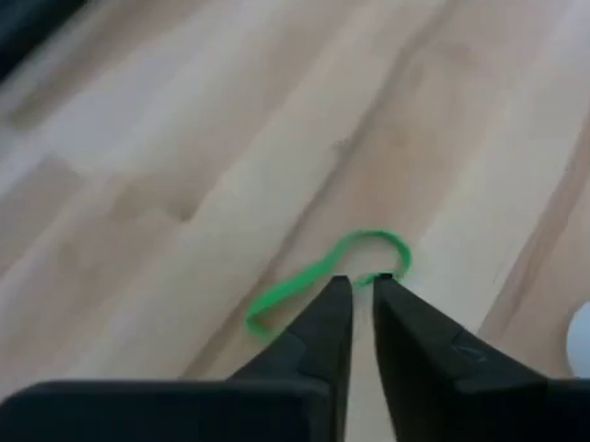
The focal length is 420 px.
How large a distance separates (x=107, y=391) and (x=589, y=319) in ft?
0.700

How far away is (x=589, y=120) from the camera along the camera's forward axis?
20.4 centimetres

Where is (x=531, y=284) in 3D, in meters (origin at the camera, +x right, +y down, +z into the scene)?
(0.110, 0.030, 0.185)

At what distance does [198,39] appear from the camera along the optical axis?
0.637 ft

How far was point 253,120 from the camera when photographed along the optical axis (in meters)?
0.189

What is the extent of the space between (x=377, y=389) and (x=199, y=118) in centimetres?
13.9

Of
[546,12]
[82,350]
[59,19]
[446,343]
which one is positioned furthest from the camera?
[546,12]

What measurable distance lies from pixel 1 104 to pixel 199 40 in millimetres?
86

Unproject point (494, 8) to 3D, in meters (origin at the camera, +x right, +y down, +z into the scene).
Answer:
(0.106, -0.113, 0.212)

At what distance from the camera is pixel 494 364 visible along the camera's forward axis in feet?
0.197

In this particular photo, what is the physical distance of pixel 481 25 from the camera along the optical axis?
0.688ft

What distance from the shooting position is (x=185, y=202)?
0.587 feet

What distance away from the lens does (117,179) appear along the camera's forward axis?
0.179 m

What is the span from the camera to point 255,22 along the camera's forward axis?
19.8cm

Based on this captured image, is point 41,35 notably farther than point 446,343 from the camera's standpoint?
Yes

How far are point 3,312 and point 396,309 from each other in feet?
0.511

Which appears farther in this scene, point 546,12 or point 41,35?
point 546,12

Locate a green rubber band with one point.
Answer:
[303, 278]
